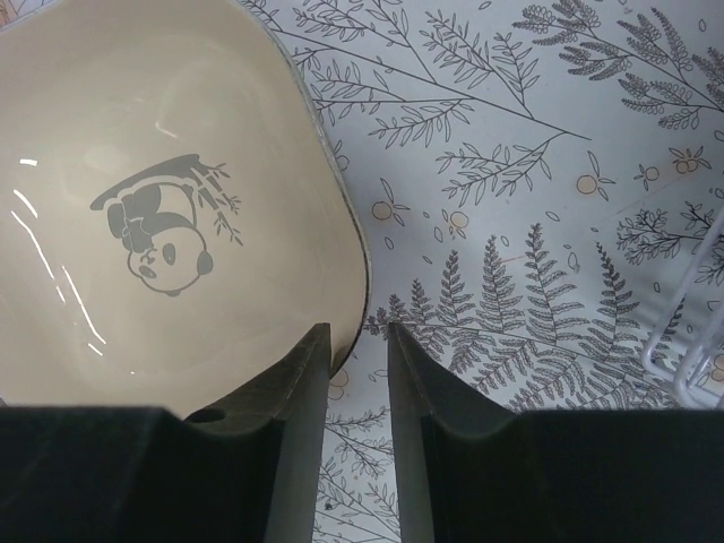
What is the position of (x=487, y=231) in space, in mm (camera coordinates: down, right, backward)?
(-20, 54, -194)

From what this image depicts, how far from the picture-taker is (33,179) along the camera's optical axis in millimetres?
166

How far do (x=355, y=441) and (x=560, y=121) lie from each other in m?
0.171

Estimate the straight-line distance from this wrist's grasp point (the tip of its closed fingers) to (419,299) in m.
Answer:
0.059

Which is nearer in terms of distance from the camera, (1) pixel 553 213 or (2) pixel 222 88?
(2) pixel 222 88

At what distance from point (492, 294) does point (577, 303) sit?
39mm

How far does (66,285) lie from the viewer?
0.582 ft

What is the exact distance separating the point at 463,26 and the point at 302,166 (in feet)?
0.289

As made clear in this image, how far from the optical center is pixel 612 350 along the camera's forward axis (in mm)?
203

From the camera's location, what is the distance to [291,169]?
0.167 metres

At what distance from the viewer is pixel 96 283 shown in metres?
0.180

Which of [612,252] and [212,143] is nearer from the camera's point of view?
[212,143]

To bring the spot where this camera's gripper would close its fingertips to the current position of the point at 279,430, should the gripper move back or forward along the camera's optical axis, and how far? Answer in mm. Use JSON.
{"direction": "back", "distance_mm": 84}

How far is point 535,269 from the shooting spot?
0.196m

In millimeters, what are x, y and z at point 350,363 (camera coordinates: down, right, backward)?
(41, -6, -208)

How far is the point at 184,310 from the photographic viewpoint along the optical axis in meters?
0.182

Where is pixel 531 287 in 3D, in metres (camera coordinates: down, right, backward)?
(0.005, 0.075, -0.198)

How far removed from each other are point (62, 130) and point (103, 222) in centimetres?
3.6

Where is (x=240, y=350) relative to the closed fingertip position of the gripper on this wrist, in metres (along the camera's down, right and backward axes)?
(0.011, -0.049, -0.034)

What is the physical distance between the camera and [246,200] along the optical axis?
6.72 inches

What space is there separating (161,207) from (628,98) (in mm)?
195

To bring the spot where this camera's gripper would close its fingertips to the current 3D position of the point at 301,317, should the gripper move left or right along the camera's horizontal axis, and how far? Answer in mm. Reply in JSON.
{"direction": "left", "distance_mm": 23}

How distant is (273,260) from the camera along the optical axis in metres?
0.175

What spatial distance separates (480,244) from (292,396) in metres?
0.132

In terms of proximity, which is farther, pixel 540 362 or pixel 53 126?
pixel 540 362
